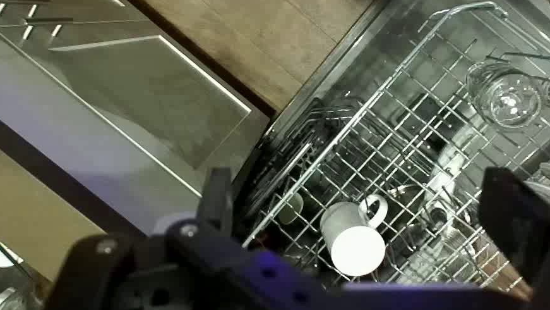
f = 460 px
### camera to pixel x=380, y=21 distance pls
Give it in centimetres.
approx. 107.5 centimetres

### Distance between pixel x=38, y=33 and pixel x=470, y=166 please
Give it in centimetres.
approx. 75.1 centimetres

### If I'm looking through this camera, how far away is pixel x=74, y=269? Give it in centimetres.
approx. 10.1 centimetres

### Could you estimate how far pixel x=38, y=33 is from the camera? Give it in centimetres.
approx. 77.1 centimetres

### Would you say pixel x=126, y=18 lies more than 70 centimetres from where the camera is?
yes

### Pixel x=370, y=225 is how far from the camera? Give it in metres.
approx. 0.708 metres

